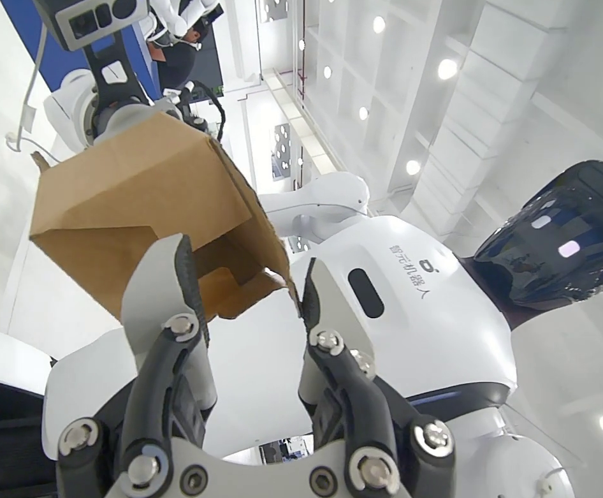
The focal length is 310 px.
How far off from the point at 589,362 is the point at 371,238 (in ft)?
15.406

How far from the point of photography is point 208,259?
0.566ft

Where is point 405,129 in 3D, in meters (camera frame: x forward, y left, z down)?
(5.517, -1.747, -2.021)

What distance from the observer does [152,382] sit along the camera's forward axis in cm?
6.9

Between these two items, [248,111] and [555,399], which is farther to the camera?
[248,111]

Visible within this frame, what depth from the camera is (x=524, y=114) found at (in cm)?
431.3

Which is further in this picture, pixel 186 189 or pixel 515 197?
pixel 515 197

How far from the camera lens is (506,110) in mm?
4221

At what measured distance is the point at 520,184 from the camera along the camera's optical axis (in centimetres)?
446.3

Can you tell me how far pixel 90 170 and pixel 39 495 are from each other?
34.26 inches

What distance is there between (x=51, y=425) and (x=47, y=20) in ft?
1.420

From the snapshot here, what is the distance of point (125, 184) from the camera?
110 millimetres

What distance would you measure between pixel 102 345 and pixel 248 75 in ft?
29.058

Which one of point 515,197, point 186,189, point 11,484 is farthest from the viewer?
point 515,197

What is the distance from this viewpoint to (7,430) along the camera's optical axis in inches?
21.02

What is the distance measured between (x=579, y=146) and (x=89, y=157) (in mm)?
4963

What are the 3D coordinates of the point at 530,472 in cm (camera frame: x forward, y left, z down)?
(31.3, -23.9, 23.0)

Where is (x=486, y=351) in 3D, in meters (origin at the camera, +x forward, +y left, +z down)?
(0.357, -0.206, 0.114)

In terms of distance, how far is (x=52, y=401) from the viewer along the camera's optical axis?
34.0cm

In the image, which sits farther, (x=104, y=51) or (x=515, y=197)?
(x=515, y=197)

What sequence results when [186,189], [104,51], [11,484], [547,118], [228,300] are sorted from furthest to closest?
1. [547,118]
2. [11,484]
3. [104,51]
4. [228,300]
5. [186,189]

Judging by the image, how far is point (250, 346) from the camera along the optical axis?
0.381m
